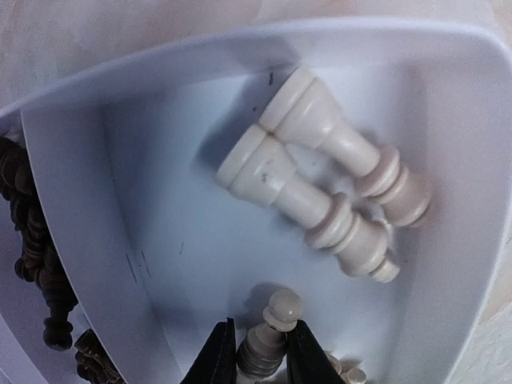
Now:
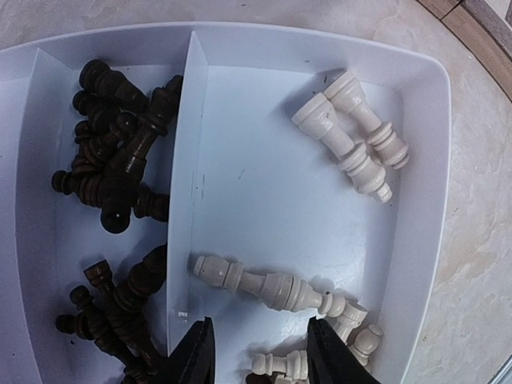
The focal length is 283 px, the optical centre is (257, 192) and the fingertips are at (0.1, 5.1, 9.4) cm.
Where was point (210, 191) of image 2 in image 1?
[154, 270]
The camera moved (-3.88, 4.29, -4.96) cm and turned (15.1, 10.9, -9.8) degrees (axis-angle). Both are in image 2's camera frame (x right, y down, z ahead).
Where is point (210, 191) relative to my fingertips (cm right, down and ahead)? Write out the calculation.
Match in image 1: (154, 270)
Lens distortion: small
With the camera's turn undone = (154, 270) rotated by (-15.1, -10.9, 9.8) degrees = (48, 343)
Parallax in x = 48 − 210 = -162 px
Pixels from centre = 48 − 257 = -209 px
Depth = (focal length × move right − pixels from centre × move ahead) ÷ parallax = (283 × (-3.88) − (-209) × (-4.96)) ÷ (-162) = (-1098.04 − 1036.64) ÷ (-162) = -2134.68 ÷ (-162) = 13.2 cm
Right of the camera = (x − centre x) × depth ÷ focal length = (210 − 257) × 13.2 ÷ 283 = -2.2 cm
Down from the camera = (y − centre y) × depth ÷ focal length = (191 − 192) × 13.2 ÷ 283 = 0.0 cm
Offset = (right, down, depth) − fingertips = (-2.2, 0.0, 13.2) − (0.1, 5.1, 9.4) = (-2.3, -5.1, 3.8) cm
Would the fingertips close on that exact spot? no
